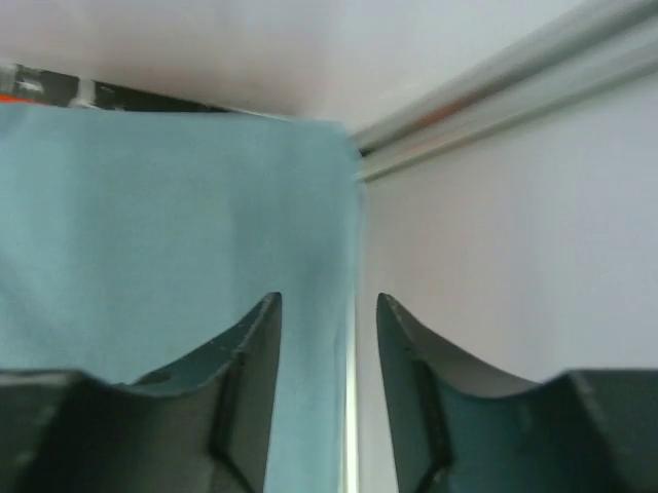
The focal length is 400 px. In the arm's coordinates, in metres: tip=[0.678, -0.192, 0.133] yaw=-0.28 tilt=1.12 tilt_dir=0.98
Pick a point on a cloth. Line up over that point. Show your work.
Cloth: pixel (149, 225)
Spot straight below the gripper: (240, 307)
Error right in the picture: about -0.051 m
Error up in the picture: about 0.041 m
Picture right, in the arm's axes = (cos(yaw), sin(yaw)) = (cos(-0.28), sin(-0.28)) = (0.961, -0.276)
Picture up, in the arm's axes = (-sin(yaw), cos(yaw)) = (0.276, 0.961)
Move = error right * picture right + error up * picture up = -0.051 * (0.961, -0.276) + 0.041 * (0.276, 0.961) = (-0.038, 0.053) m
New position = tip + move = (0.678, -0.192) + (-0.038, 0.053) = (0.640, -0.139) m
Distance to move = sqrt((-0.038)^2 + 0.053^2) = 0.065 m
Lined up already (within 0.02 m)? 0.065 >= 0.02, so no
